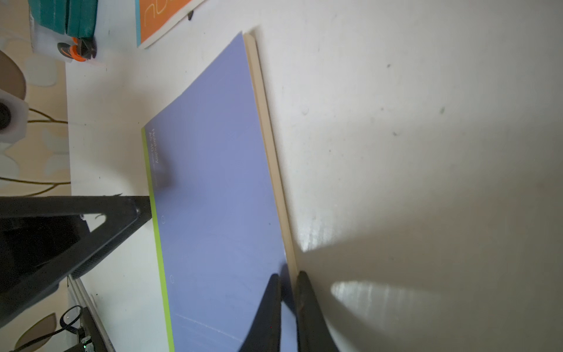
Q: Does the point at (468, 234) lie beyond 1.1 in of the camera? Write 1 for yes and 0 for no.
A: 1
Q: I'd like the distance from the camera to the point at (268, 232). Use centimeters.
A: Approximately 10.0 cm.
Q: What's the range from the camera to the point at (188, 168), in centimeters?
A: That's 13.9 cm.
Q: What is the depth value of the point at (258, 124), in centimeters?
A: Estimated at 10.0 cm.
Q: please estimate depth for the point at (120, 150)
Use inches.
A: Close to 9.1 in.
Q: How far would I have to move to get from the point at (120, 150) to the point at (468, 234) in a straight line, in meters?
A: They're about 0.306 m apart.
